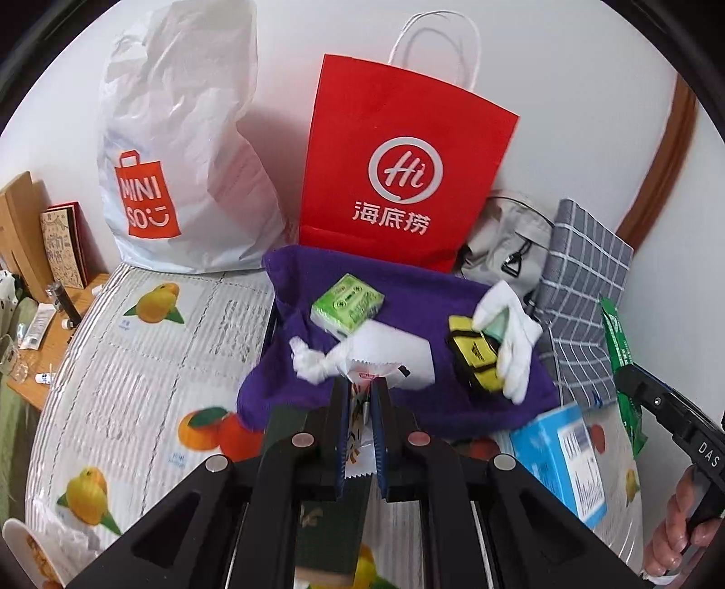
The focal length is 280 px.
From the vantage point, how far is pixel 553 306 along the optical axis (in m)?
0.334

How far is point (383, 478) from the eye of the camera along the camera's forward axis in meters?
0.066

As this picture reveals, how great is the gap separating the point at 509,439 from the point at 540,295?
0.207 m

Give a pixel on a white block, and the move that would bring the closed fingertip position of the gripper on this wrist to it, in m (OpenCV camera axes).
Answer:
(394, 349), offset (0.035, -0.002, 0.126)

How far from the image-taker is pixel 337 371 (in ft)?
0.842

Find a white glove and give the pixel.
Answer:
(512, 335)

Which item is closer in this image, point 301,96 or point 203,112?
point 203,112

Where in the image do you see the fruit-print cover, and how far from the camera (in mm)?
[136,363], 223 mm

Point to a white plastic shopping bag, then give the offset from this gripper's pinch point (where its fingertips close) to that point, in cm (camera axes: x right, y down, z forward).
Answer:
[181, 150], offset (-15.2, -17.8, 4.4)

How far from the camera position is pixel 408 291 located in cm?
37.0

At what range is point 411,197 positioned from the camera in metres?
0.309

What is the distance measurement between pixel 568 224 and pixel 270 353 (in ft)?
1.335

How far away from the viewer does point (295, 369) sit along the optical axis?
0.248 m

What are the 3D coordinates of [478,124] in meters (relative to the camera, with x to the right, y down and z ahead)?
(0.134, -0.211, 0.235)

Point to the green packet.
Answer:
(616,340)

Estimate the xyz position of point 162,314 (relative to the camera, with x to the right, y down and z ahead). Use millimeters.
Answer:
(-228, 0, 267)

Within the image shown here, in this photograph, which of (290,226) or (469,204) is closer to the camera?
(469,204)

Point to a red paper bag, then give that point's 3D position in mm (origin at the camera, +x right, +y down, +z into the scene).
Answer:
[399,163], at (46, -169, 276)

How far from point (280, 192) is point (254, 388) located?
10.96 inches

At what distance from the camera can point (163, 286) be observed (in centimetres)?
29.0

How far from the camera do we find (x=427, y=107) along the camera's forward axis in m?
0.225

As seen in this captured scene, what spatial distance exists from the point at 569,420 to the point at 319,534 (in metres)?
0.274
